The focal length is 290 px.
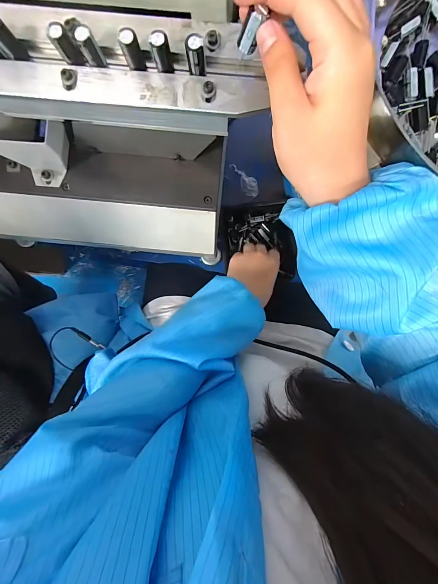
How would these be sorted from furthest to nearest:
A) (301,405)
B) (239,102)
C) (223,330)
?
1. (223,330)
2. (301,405)
3. (239,102)

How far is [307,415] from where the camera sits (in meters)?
0.250

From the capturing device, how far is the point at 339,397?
0.803 feet

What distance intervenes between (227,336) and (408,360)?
170 millimetres

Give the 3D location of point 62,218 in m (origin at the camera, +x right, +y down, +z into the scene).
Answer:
(-0.202, -0.094, 0.370)

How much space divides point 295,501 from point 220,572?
0.319 ft

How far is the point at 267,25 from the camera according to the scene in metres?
0.164

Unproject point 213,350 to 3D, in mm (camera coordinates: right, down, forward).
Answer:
(-6, 63, 309)

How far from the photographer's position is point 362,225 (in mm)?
190

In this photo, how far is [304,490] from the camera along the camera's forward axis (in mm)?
197

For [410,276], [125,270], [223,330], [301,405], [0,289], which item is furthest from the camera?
[125,270]

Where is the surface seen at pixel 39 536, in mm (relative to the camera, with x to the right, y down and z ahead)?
(-103, 140, 164)

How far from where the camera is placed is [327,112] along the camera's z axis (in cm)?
16.1

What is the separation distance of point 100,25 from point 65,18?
23mm

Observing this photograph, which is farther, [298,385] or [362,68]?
[298,385]

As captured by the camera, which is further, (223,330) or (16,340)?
(16,340)

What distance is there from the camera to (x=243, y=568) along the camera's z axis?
12.7 centimetres

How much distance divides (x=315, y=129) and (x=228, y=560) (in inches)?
8.73

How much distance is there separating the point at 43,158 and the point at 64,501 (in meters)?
0.333

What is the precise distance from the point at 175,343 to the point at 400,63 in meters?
0.350

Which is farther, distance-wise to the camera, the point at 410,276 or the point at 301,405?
the point at 301,405

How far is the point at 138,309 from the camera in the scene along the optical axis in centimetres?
48.1

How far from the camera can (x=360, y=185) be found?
18.5 cm
